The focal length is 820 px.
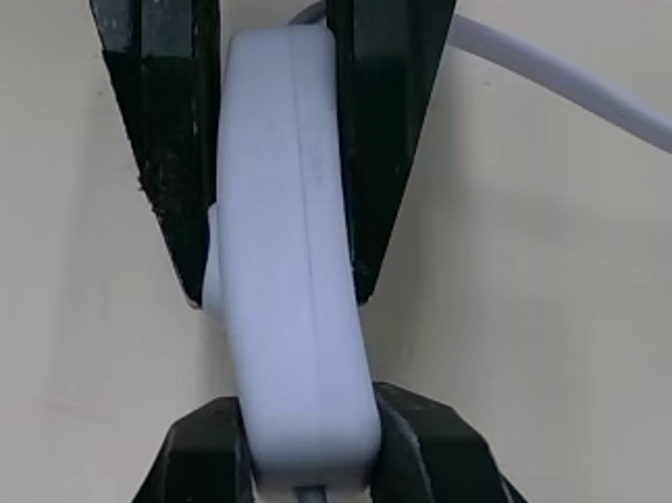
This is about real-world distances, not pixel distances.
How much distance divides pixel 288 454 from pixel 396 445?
0.01 metres

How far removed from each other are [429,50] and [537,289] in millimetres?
97

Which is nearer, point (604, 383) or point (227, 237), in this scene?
point (227, 237)

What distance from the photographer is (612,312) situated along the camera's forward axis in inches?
7.66

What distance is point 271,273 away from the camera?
89 mm

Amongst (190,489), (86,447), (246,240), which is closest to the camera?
(190,489)

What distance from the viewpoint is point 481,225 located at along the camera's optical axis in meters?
0.20

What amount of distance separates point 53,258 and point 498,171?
107 mm

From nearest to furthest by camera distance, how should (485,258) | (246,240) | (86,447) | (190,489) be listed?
1. (190,489)
2. (246,240)
3. (86,447)
4. (485,258)

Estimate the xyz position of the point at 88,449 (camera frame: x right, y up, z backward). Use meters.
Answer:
(-0.050, -0.041, -0.161)

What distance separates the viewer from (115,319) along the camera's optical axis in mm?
176

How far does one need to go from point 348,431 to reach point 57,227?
0.12 meters

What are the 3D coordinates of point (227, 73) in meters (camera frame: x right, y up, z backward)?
(-0.014, 0.022, -0.105)

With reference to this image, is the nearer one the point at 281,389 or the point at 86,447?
the point at 281,389

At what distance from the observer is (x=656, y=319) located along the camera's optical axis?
196 millimetres

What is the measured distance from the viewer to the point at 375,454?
0.08m

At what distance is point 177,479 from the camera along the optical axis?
0.231 feet

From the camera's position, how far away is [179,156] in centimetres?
10.7

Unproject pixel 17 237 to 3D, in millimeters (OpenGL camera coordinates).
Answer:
(-72, 3, -181)

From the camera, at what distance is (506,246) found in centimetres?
19.8

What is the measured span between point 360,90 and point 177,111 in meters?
0.02

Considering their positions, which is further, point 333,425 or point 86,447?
point 86,447

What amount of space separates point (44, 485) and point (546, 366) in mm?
110
